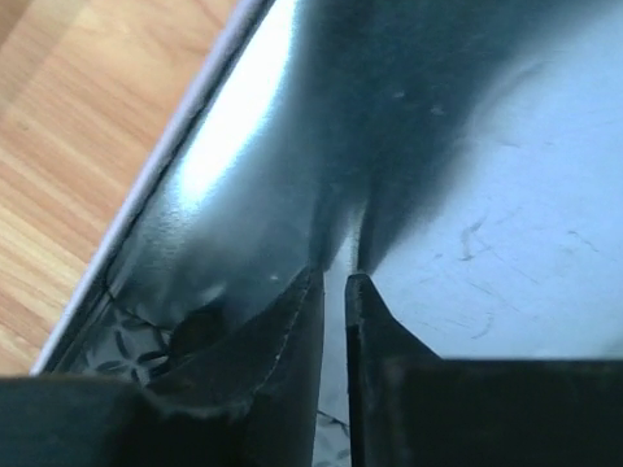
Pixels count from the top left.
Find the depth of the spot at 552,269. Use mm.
148 mm
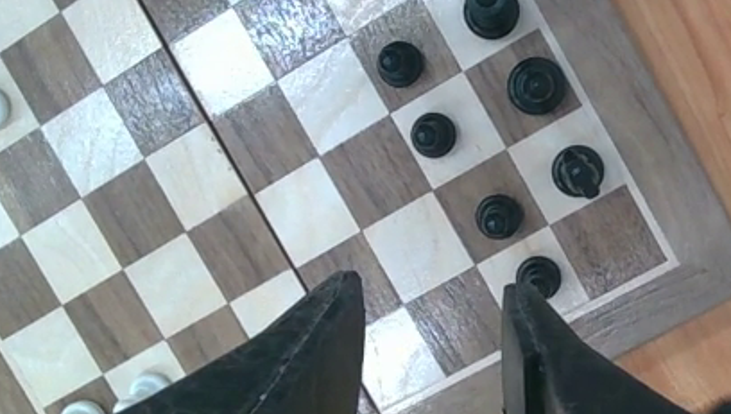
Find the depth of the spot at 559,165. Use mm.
256 mm
